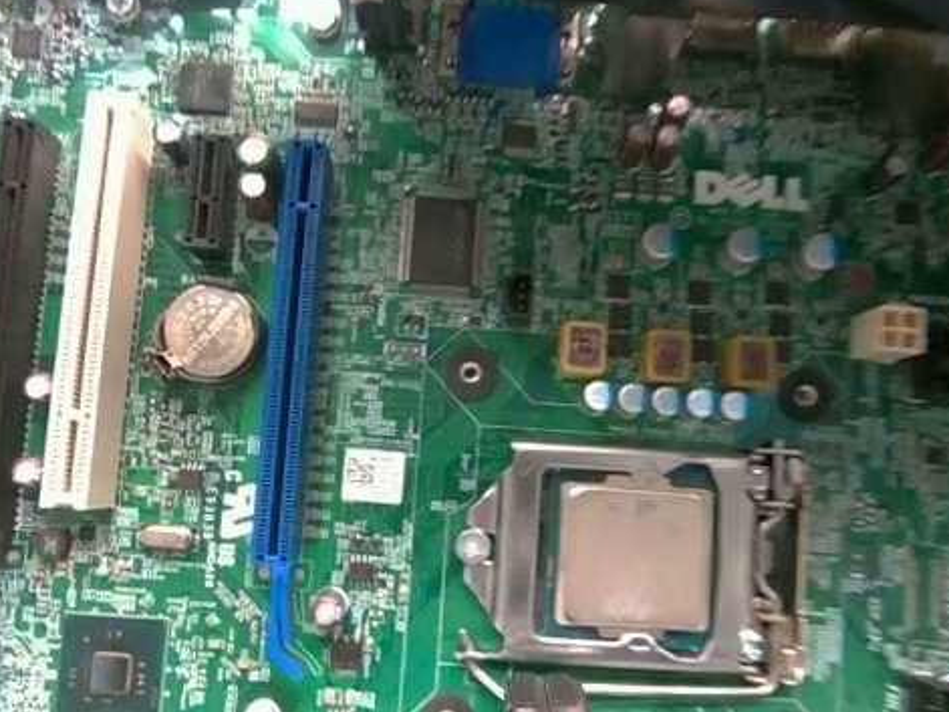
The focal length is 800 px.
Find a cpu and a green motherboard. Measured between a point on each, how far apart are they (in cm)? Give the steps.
Cpu: pixel (631, 557), depth ≈ 16.7 cm
Green motherboard: pixel (456, 313), depth ≈ 17.6 cm
Difference in the image plane ≈ 6.4 cm
Depth difference = 17.6 - 16.7 = 0.9 cm
Straight-line distance = √(difference in the image plane² + depth difference²) = √(6.4² + 0.9²) = 6.5 cm
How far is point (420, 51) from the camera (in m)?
0.180
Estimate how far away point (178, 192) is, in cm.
17.5
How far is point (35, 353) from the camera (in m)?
0.170
